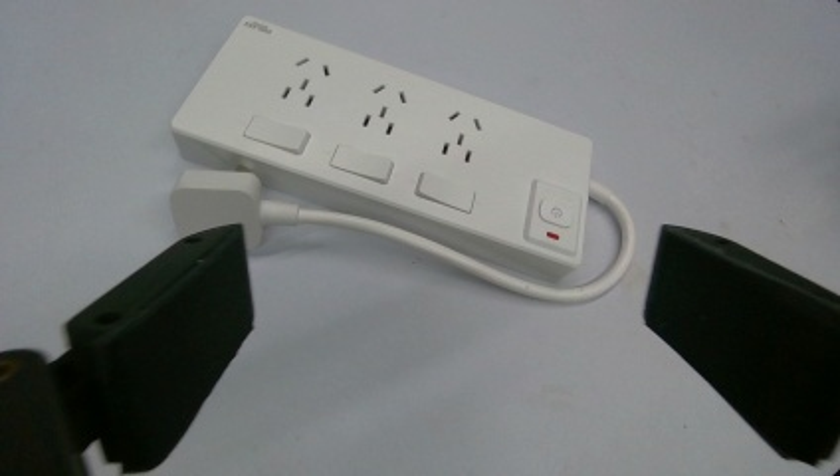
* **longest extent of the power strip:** 0.210 m.
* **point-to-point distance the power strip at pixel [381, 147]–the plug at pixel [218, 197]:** 0.082 m.
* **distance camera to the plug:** 0.183 m.
